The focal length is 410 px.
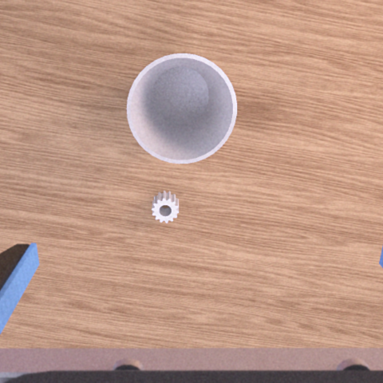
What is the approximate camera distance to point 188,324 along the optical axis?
48.2 cm

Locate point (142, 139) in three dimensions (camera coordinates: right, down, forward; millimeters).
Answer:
(-39, -41, 322)

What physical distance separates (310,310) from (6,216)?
1.160 feet

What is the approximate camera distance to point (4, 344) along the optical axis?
1.588ft

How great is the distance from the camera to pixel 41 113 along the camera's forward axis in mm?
383

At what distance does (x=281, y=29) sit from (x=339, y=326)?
13.37 inches

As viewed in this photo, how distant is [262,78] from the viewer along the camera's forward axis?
38.0 cm

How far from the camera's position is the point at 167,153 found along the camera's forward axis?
33.2 centimetres

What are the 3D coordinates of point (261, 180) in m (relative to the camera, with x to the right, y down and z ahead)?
(0.071, -0.011, 0.418)

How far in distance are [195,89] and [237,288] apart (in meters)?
0.226

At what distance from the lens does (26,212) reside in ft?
1.378

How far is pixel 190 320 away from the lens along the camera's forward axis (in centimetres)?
48.0

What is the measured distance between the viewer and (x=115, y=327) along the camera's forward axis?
480 mm

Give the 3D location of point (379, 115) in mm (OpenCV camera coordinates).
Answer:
(177, -71, 398)

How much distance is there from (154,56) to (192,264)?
22.1cm

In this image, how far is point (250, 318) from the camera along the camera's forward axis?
482 mm
